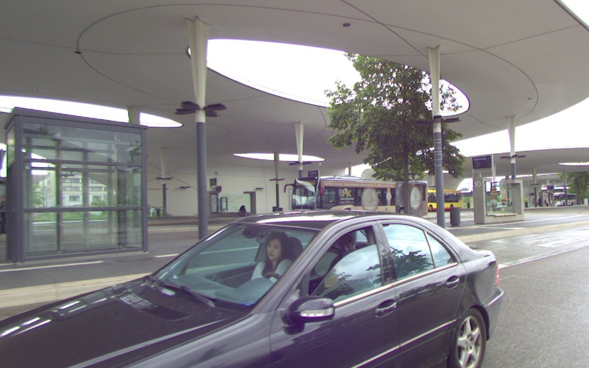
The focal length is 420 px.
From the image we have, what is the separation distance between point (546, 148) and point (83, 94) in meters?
52.3

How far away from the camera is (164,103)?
23.9 meters

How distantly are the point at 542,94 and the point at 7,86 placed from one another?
92.9 feet

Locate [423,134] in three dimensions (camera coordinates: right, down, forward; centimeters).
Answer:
(616, -226, 1979)

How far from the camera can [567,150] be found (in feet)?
172

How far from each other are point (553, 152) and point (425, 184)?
31591 mm

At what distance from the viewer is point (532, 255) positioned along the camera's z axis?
10.3 m

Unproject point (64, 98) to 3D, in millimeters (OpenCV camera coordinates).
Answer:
(-12197, -4340, 22735)

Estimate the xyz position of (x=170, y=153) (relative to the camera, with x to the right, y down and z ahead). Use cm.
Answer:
(-1289, -298, 4386)

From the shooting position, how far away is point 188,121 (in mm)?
29661

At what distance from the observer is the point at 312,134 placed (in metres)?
34.7

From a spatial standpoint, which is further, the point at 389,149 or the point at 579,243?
the point at 389,149

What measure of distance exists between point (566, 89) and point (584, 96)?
475 centimetres

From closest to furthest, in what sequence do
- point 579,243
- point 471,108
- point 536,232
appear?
point 579,243 → point 536,232 → point 471,108

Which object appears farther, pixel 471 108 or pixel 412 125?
pixel 471 108

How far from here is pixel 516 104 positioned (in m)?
26.4

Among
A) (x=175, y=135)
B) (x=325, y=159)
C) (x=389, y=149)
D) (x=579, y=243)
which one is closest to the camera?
(x=579, y=243)

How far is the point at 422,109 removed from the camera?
21.5 metres

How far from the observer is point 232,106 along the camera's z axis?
83.0 feet

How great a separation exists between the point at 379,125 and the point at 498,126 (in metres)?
16.1

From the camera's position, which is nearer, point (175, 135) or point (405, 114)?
point (405, 114)

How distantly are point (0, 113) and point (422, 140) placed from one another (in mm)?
25847

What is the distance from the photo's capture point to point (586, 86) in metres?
24.0
